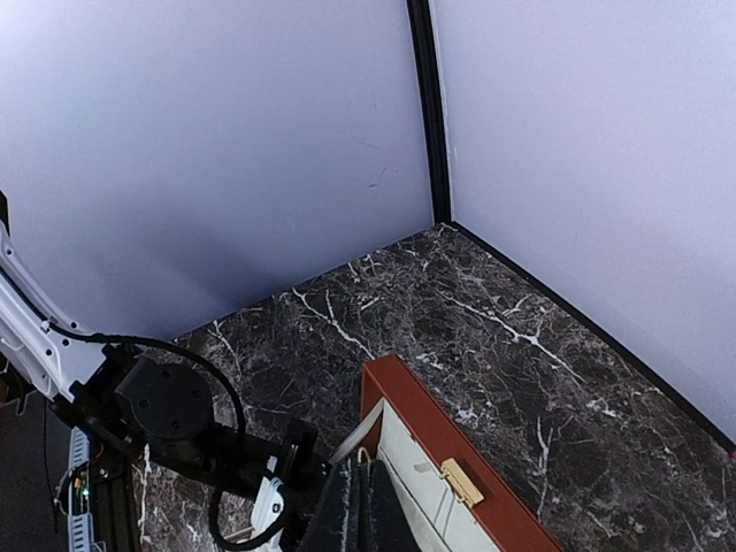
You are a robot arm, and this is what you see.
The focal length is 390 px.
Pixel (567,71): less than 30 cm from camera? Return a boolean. false
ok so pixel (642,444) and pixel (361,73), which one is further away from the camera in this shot pixel (361,73)
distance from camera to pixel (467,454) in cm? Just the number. 21.4
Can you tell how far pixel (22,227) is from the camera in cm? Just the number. 50.6
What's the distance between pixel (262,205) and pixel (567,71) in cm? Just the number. 54.7
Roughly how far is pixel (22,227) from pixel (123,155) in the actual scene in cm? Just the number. 23.1
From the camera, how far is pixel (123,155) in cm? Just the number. 54.2
